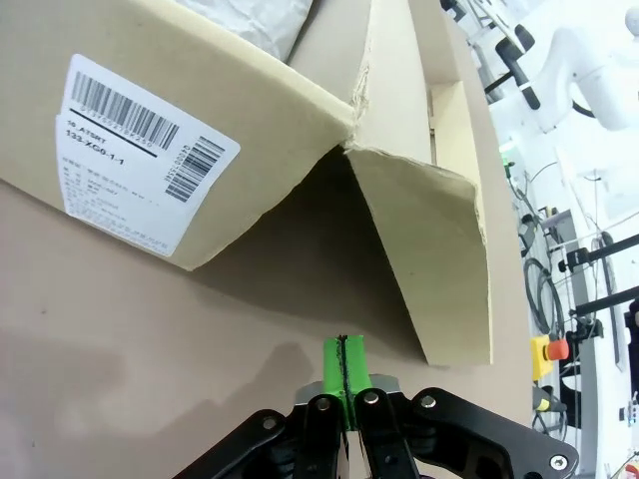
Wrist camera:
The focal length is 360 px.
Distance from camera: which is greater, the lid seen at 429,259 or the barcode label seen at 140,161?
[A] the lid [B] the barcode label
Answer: [A] the lid
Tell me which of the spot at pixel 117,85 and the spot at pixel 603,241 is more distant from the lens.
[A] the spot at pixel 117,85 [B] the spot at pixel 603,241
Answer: [B] the spot at pixel 603,241
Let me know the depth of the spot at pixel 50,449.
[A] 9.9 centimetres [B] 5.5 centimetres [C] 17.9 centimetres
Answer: [A] 9.9 centimetres
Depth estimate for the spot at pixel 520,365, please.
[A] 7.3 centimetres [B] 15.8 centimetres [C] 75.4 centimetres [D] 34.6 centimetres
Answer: [D] 34.6 centimetres
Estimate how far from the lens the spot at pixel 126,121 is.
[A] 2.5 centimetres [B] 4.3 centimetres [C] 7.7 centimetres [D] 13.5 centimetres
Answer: [C] 7.7 centimetres
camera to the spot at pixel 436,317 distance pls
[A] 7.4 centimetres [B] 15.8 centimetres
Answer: [B] 15.8 centimetres
